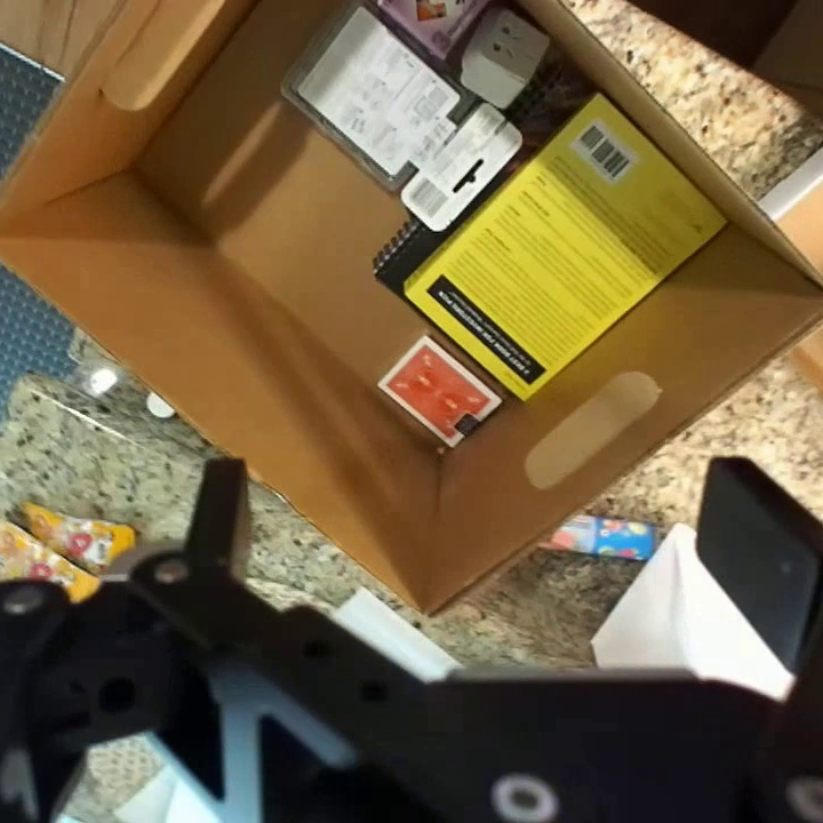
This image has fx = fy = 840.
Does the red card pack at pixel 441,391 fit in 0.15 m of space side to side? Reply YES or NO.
YES
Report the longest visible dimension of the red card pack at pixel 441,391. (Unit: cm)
Approx. 9.2 cm
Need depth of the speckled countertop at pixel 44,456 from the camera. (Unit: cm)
Approx. 74.2 cm
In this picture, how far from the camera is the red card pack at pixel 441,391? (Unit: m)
Approx. 0.747 m
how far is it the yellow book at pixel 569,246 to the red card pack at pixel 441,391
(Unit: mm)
Approx. 169 mm
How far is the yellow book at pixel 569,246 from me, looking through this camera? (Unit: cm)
Approx. 65.3 cm
